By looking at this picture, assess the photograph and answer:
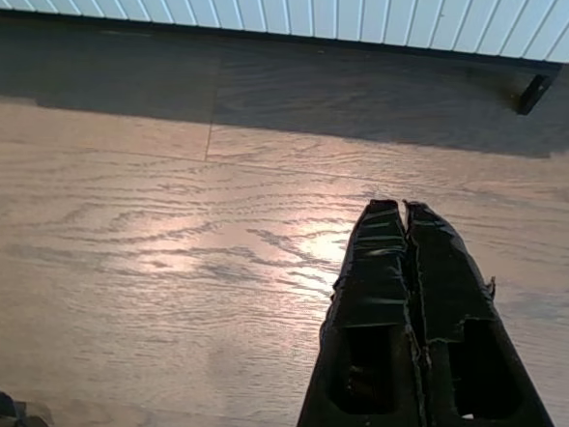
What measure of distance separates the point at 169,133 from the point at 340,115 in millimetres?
186

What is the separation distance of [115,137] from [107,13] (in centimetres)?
14.7

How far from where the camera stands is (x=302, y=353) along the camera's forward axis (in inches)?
24.54

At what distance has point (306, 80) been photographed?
0.699m

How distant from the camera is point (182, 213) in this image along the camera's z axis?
0.670 m

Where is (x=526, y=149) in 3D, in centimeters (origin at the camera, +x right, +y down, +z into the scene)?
(26.4, -7.0, 65.9)

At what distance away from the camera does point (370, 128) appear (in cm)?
67.8

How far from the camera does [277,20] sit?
0.564 meters

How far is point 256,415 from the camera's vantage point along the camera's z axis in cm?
60.8

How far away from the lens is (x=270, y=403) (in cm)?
61.0

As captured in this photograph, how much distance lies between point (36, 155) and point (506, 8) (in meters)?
0.500

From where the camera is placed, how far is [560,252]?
2.056ft

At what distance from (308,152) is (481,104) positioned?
0.198 metres

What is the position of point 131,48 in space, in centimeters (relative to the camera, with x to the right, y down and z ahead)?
(-16.8, -18.3, 72.3)

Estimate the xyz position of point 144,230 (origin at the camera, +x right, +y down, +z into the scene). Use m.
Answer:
(-0.145, 0.018, 0.668)

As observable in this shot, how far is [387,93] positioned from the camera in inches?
27.10

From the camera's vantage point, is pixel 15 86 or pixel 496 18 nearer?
pixel 496 18

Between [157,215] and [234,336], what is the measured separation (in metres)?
0.152

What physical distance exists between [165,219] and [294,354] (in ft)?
0.641
